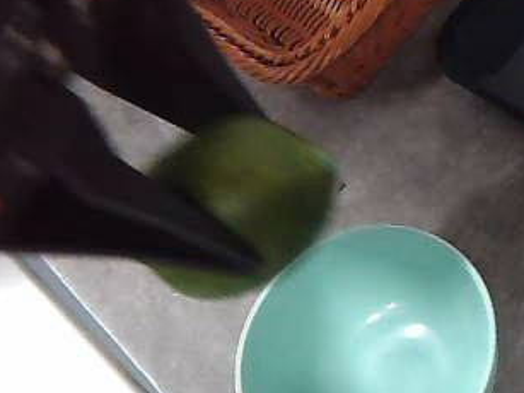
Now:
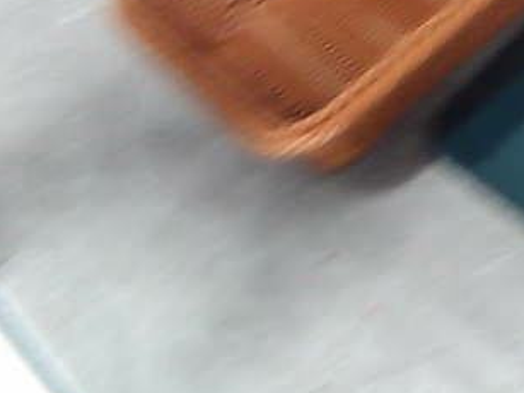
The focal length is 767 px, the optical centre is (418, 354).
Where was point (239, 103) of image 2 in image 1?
[235, 45]
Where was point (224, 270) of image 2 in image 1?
hidden
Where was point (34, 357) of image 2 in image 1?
[79, 313]
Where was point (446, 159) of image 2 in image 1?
[443, 78]
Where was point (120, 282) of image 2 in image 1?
hidden
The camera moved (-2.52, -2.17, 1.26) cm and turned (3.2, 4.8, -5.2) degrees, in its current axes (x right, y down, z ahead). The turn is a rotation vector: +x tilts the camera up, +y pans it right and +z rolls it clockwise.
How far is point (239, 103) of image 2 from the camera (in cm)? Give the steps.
Same point in image 1: (235, 45)
Lens distortion: small
Corrected for the turn = (235, 45) rotated by (-3.2, -4.8, 5.2) degrees = (198, 69)
Parallax in x = 198 - 239 = -41 px
Pixels from centre = 198 - 418 = -220 px
Depth = (focal length * move right - pixels from centre * move ahead) / parallax = (767 * (-2.52) - (-220) * 1.26) / (-41) = (-1932.84 - (-277.2)) / (-41) = -1655.64 / (-41) = 40.4 cm
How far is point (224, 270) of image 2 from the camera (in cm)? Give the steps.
Same point in image 1: hidden, so can't triangulate
Depth by eye ≈ 43.5 cm
